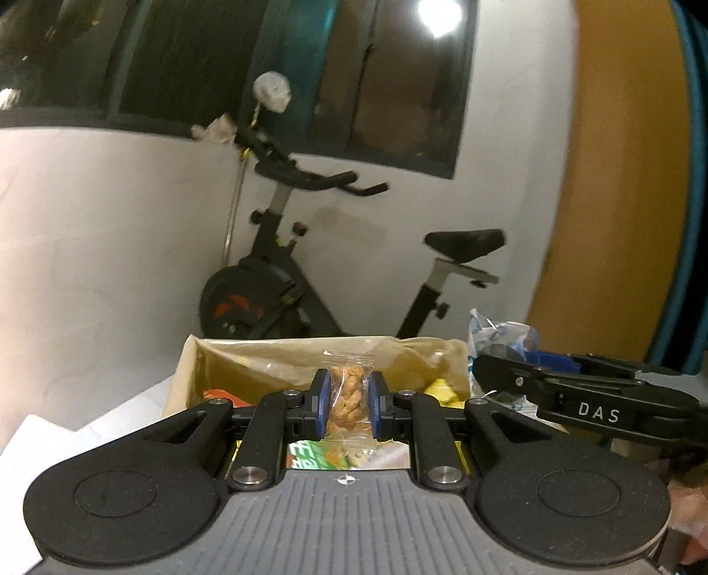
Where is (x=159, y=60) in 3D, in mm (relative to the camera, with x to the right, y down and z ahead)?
(-740, -910, 872)

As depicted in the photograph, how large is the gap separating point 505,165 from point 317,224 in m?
0.77

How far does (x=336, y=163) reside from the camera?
1.25m

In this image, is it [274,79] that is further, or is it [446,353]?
[274,79]

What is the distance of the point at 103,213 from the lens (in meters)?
0.79

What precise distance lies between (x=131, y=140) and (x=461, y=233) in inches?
42.11

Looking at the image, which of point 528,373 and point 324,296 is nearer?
point 528,373

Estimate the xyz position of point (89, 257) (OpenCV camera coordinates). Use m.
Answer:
(-0.804, -0.116, 0.778)

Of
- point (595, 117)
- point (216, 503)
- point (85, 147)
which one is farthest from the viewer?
point (85, 147)

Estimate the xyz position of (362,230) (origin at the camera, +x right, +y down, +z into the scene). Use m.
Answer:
(0.047, -0.248, 1.262)

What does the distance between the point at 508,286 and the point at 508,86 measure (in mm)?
767

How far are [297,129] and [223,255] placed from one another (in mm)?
691

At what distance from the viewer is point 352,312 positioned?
134.5 centimetres

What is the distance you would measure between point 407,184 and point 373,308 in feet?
1.64

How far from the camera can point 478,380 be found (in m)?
0.18

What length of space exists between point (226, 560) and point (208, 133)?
1.47 metres

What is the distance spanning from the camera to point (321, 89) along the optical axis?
138.3 cm

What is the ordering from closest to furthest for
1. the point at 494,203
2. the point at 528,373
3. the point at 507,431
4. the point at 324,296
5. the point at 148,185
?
the point at 507,431 < the point at 528,373 < the point at 148,185 < the point at 494,203 < the point at 324,296

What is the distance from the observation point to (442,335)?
1.24m

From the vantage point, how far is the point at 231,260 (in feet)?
4.72

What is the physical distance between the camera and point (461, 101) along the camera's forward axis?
105.9 centimetres

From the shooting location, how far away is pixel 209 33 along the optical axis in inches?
40.18

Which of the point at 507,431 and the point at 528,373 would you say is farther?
the point at 528,373
